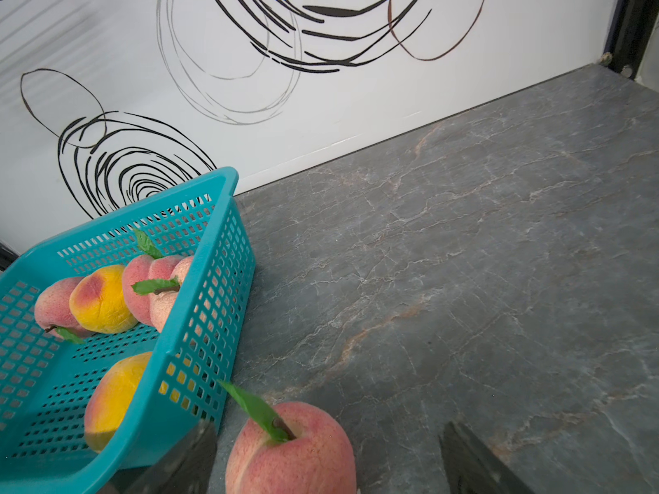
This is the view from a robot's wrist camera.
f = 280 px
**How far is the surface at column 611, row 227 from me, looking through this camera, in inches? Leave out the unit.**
8.5

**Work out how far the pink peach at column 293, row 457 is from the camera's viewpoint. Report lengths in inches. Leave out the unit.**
5.4

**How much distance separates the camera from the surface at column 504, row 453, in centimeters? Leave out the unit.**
15.9

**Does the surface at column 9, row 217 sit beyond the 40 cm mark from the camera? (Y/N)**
Y.

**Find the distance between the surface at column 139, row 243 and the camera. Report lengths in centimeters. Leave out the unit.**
31.7

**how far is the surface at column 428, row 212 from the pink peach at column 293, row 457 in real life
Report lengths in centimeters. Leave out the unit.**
24.2

